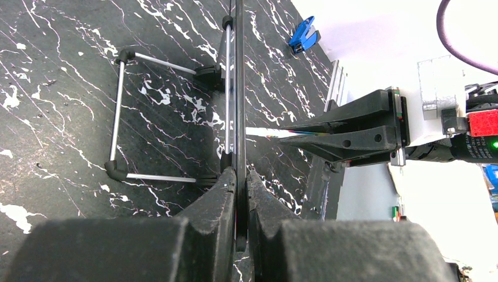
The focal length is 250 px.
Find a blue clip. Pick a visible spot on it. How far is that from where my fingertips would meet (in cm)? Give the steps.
Where the fingertips would meet: at (240, 174), depth ≈ 14.9 cm
Blue clip: at (306, 36), depth ≈ 63.9 cm
Forward = object depth - fingertip depth = 63.9 - 14.9 = 49.0 cm
Right of the fingertips ≈ 16.1 cm
Down from the fingertips ≈ -28.8 cm
Total distance = √(forward² + right² + down²) = √(49.0² + 16.1² + (-28.8)²) = 59.1 cm
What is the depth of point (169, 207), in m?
0.298
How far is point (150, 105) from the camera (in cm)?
31.2
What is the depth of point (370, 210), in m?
0.710
